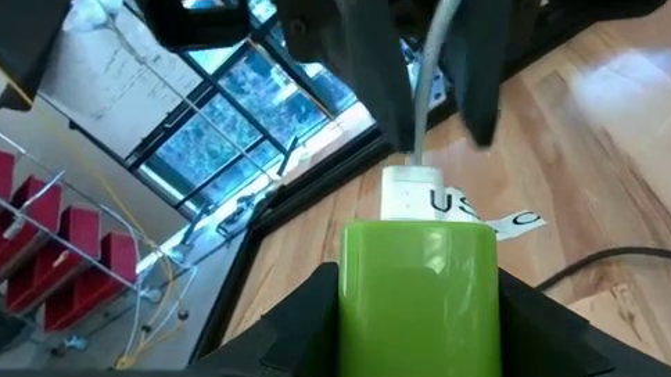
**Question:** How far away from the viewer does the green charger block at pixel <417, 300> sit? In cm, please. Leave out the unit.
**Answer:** 8.3

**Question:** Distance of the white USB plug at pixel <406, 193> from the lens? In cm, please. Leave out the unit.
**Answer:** 10.2

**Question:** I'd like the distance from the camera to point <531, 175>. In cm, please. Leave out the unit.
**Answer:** 33.5

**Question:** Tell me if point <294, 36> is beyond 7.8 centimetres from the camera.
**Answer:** yes

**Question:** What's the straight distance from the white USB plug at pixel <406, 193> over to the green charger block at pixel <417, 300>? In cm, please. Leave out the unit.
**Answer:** 2.7

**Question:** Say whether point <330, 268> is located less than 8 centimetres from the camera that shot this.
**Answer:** no

